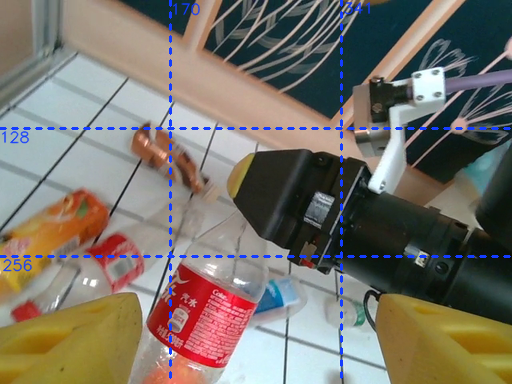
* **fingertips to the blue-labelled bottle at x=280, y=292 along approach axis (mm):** 262
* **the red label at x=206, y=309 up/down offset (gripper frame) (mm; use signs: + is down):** +75
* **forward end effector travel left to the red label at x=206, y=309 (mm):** 71
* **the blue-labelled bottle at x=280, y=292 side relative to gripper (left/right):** right
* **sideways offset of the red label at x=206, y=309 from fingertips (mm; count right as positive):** -31
